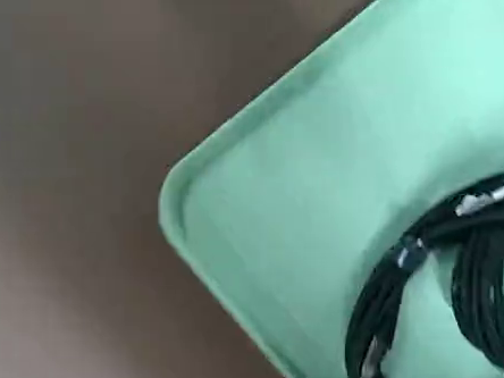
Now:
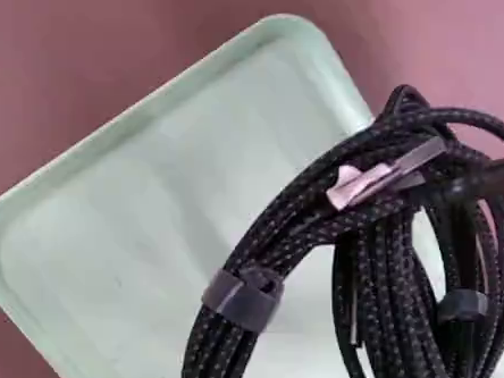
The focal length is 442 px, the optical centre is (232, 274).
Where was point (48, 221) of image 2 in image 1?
[232, 180]
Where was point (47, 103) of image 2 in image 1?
[227, 53]
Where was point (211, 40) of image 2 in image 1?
out of view
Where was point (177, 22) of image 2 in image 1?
out of view
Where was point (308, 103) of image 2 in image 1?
[499, 32]
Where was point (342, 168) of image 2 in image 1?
moved
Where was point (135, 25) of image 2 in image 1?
out of view
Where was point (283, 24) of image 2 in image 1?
out of view
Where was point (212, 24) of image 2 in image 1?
out of view
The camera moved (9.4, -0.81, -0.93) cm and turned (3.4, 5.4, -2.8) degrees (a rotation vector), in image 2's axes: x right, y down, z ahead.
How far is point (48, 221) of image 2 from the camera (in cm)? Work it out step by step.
Match in image 1: (232, 180)
Lens distortion: small
Corrected for the turn = (232, 180) rotated by (-3.4, -5.4, 2.8) degrees = (194, 206)
Shift in x = 194 - 48 = 146 px
Pixels from centre = 194 - 232 = -38 px
Depth = (focal length * move right - pixels from centre * move ahead) / shift = (442 * 9.4 - (-38) * (-0.93)) / 146 = (4154.8 - 35.34) / 146 = 4119.46 / 146 = 28.2 cm
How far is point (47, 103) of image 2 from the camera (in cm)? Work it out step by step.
Match in image 1: (227, 53)
Lens distortion: small
Corrected for the turn = (227, 53) rotated by (-3.4, -5.4, 2.8) degrees = (196, 83)
Shift in x = 196 - 47 = 149 px
Pixels from centre = 196 - 232 = -36 px
Depth = (focal length * move right - pixels from centre * move ahead) / shift = (442 * 9.4 - (-36) * (-0.93)) / 149 = (4154.8 - 33.48) / 149 = 4121.32 / 149 = 27.7 cm
